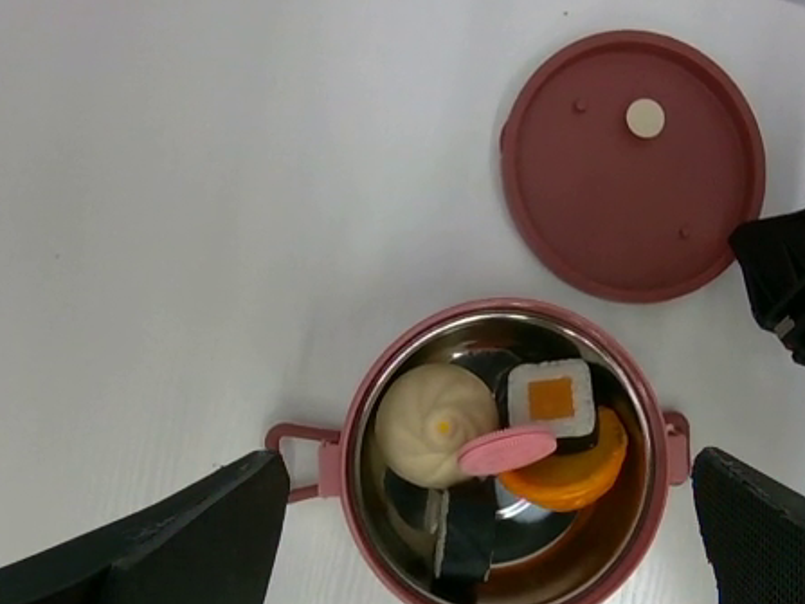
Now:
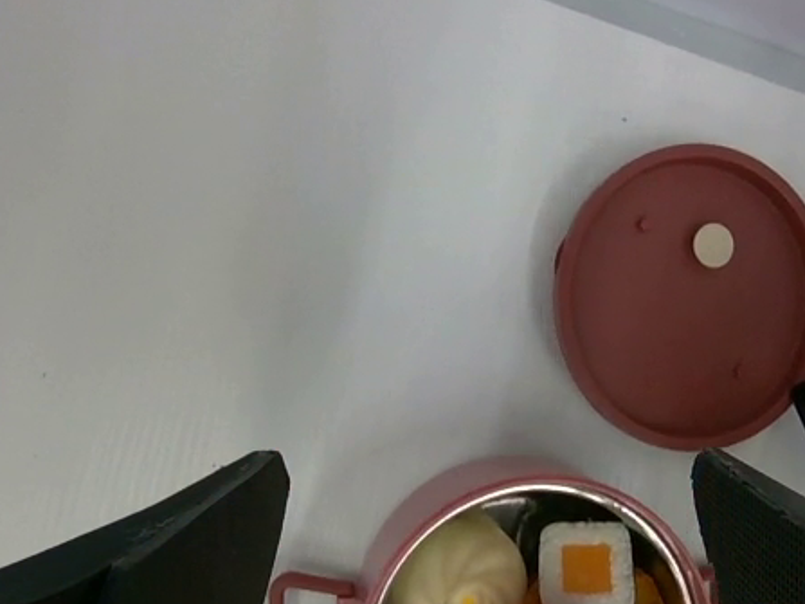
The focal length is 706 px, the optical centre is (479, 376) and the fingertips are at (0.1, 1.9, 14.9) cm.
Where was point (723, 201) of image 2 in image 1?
[650, 79]
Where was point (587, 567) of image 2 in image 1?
[552, 397]
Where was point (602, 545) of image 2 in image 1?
[564, 378]
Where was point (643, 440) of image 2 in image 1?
[597, 296]
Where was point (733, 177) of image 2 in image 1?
[657, 58]
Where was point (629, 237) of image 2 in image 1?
[566, 118]
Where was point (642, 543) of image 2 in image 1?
[601, 374]
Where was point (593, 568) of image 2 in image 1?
[557, 398]
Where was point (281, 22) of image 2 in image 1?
out of view
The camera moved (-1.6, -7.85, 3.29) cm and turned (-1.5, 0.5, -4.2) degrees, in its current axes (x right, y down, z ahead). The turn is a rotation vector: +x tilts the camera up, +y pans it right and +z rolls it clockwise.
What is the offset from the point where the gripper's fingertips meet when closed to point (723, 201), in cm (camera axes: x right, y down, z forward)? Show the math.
Same point in image 1: (650, 79)
Lens distortion: small
Corrected for the turn = (650, 79) rotated by (1.5, -0.5, 4.2) degrees = (668, 71)
Shift in y = 71 - 201 = -130 px
Pixels from centre = 71 - 376 = -305 px
Depth = (focal length · move down - pixels from centre · move ahead) / shift = (706 · (-7.85) - (-305) · 3.29) / (-130) = (-5542.1 - (-1003.45)) / (-130) = -4538.65 / (-130) = 34.9 cm
Right of the camera = (x - centre x) · depth / focal length = (723 - 479) · 34.9 / 706 = 12.1 cm
Down from the camera = (y - centre y) · depth / focal length = (201 - 376) · 34.9 / 706 = -8.7 cm
From the fingertips = (right, down, depth) - fingertips = (12.1, -8.7, 34.9) - (0.1, 1.9, 14.9) = (12.0, -10.6, 20.0) cm
Would the fingertips close on that exact spot? no
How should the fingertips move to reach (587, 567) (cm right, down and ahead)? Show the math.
Same point in image 1: (552, 397)
Lens distortion: small
Corrected for the turn = (552, 397) rotated by (1.5, -0.5, 4.2) degrees = (545, 384)
Shift in y = 384 - 567 = -183 px
Pixels from centre = 384 - 376 = 8 px
Depth = (focal length · move down - pixels from centre · move ahead) / shift = (706 · (-7.85) - 8 · 3.29) / (-183) = (-5542.1 - 26.32) / (-183) = -5568.42 / (-183) = 30.4 cm
Right of the camera = (x - centre x) · depth / focal length = (587 - 479) · 30.4 / 706 = 4.7 cm
Down from the camera = (y - centre y) · depth / focal length = (567 - 376) · 30.4 / 706 = 8.2 cm
From the fingertips = (right, down, depth) - fingertips = (4.7, 8.2, 30.4) - (0.1, 1.9, 14.9) = (4.6, 6.3, 15.5) cm
Would the fingertips close on that exact spot? no
